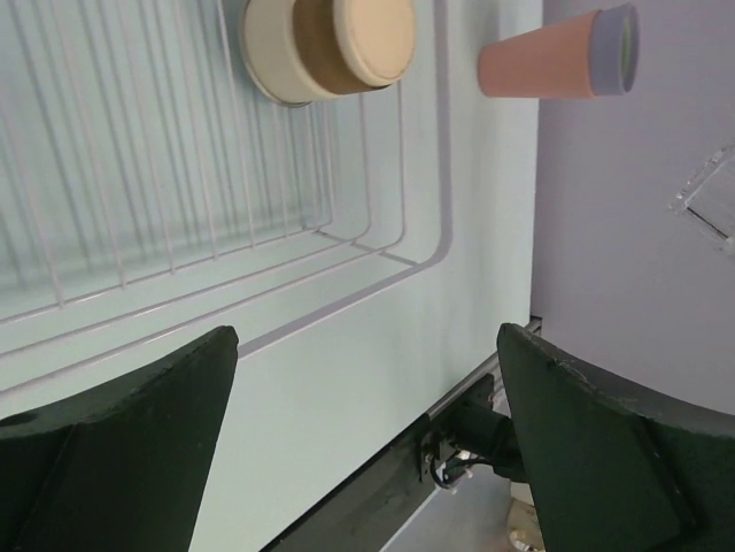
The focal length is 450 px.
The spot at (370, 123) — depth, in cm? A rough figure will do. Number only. 41
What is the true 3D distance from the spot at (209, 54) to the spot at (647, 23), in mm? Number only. 633
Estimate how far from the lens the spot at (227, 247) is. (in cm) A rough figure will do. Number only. 31
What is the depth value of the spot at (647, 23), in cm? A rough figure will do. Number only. 62
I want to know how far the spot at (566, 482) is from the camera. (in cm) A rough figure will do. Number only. 10
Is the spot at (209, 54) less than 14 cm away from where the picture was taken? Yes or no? No.
